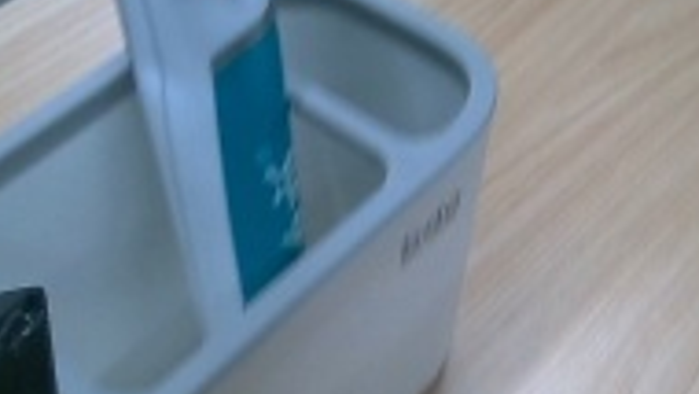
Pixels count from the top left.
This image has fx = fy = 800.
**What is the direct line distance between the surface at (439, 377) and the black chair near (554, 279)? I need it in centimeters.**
not in the image

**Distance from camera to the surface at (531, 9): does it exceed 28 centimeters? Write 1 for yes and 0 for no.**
1

